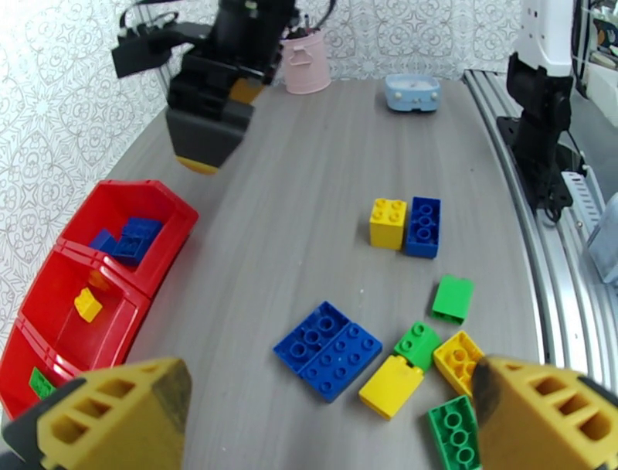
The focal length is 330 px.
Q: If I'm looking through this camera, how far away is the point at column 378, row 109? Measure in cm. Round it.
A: Approx. 51 centimeters.
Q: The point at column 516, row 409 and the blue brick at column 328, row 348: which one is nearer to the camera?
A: The point at column 516, row 409.
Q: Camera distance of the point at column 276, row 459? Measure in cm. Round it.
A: Approx. 21 centimeters.
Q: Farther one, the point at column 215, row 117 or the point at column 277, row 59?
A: The point at column 277, row 59.
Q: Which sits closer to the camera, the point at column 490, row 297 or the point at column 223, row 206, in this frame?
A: The point at column 490, row 297.
